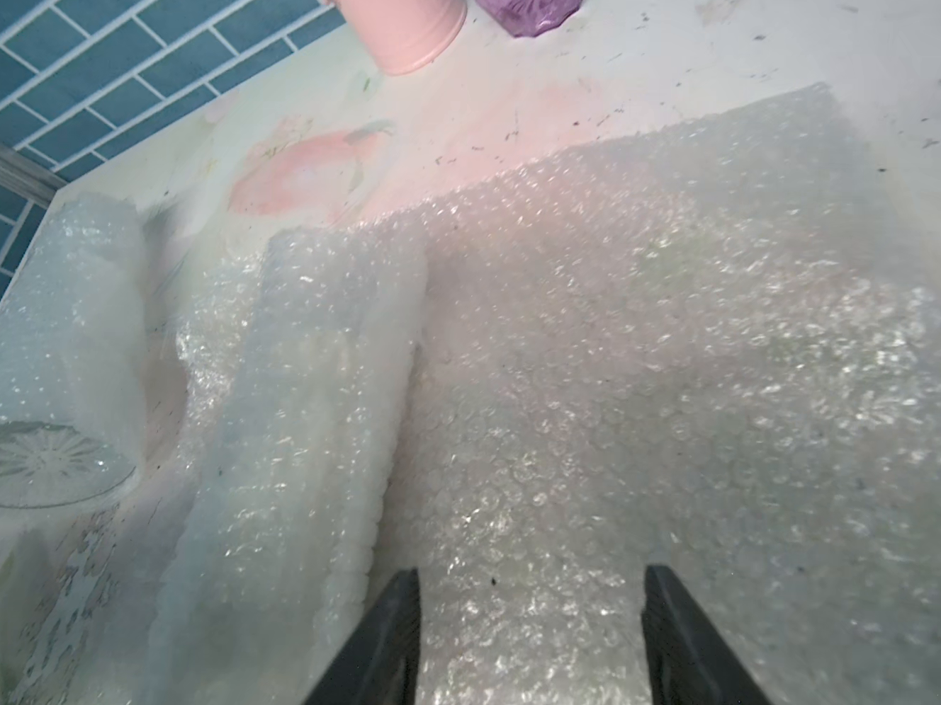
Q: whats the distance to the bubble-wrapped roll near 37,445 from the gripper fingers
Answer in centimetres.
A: Estimated at 34.2 centimetres.
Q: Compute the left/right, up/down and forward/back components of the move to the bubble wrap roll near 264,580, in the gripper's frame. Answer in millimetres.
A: In the end effector's own frame, reaching the bubble wrap roll near 264,580 takes a move of 93 millimetres left, 70 millimetres down and 52 millimetres forward.
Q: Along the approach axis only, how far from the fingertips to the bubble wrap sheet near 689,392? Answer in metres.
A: 0.102 metres ahead.
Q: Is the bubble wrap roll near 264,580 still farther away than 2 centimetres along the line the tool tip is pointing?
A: yes
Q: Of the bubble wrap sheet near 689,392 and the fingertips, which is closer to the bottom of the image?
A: The fingertips are nearer the bottom of the image than the bubble wrap sheet near 689,392.
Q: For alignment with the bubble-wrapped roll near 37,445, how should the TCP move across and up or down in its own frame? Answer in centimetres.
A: Move 28.6 centimetres left and 10.3 centimetres down.
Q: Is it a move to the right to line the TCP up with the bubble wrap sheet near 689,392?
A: yes
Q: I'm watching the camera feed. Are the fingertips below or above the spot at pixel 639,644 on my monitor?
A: The fingertips appear above the spot at pixel 639,644 in the photo.
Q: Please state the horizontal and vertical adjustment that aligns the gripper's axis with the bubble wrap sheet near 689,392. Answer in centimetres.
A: Move the gripper 7.0 centimetres right and 2.8 centimetres down.
